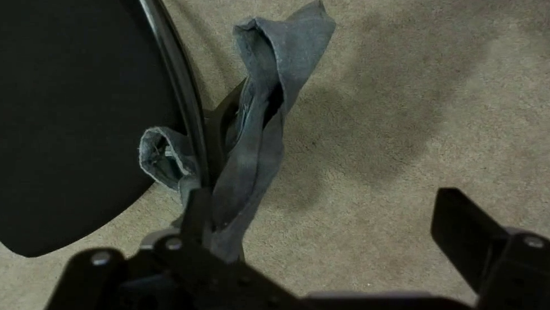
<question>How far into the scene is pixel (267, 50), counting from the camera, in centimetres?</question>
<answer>The depth is 43 centimetres.</answer>
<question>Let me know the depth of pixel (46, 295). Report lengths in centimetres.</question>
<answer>Pixel (46, 295) sits about 133 centimetres away.</answer>
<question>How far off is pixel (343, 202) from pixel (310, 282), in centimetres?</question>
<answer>It comes to 30 centimetres.</answer>
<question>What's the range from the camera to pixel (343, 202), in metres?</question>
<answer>1.19 metres.</answer>
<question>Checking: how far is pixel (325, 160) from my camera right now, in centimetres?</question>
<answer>It's about 115 centimetres away.</answer>
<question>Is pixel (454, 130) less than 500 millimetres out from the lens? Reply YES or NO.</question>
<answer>NO.</answer>
